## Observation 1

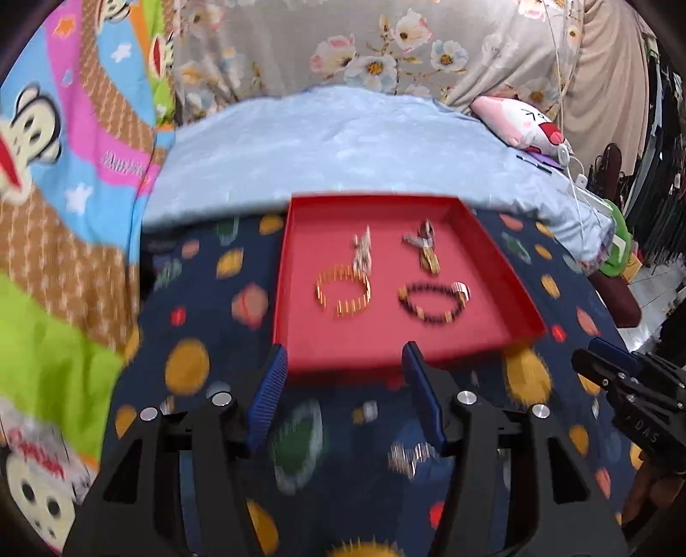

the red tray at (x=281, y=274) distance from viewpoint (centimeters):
23.7
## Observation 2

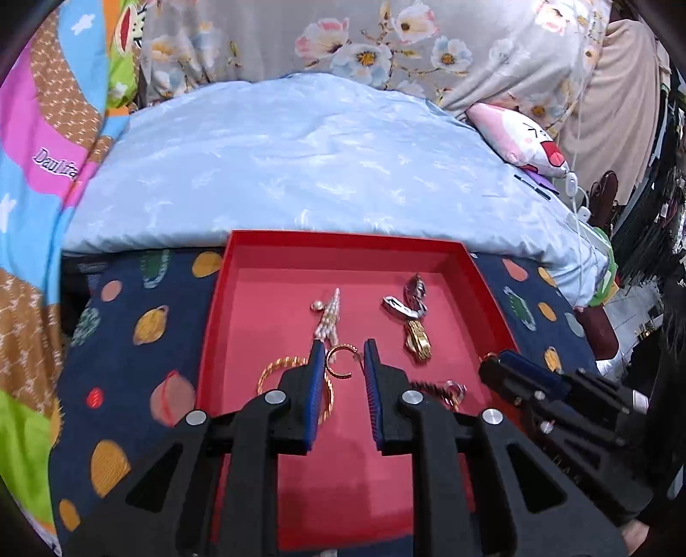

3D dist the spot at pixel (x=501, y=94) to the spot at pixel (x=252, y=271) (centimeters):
113.9
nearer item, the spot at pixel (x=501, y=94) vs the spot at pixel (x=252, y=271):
spot at pixel (x=252, y=271)
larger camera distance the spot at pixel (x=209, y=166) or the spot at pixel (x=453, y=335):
spot at pixel (x=209, y=166)
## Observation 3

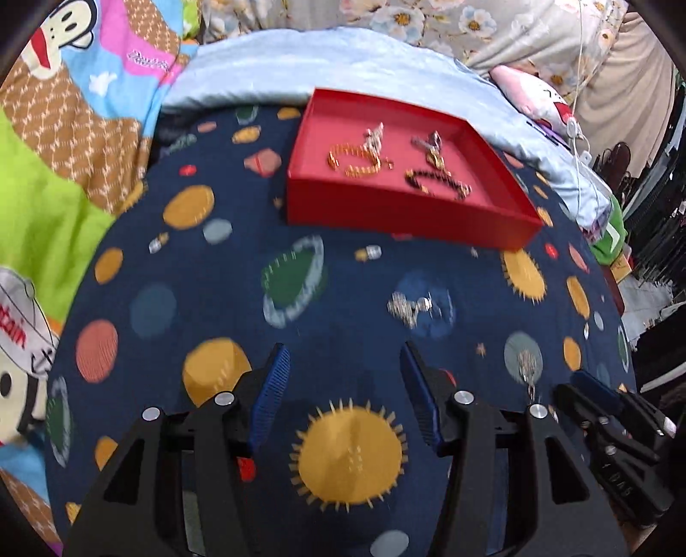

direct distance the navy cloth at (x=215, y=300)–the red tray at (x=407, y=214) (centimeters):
15.9
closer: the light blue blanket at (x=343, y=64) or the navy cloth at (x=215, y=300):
navy cloth
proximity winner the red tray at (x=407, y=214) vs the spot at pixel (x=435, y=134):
red tray at (x=407, y=214)
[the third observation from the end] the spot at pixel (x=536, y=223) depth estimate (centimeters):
41.6
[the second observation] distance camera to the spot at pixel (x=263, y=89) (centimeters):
66.1
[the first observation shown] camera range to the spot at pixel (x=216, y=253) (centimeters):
32.7
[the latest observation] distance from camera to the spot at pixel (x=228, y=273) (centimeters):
18.0
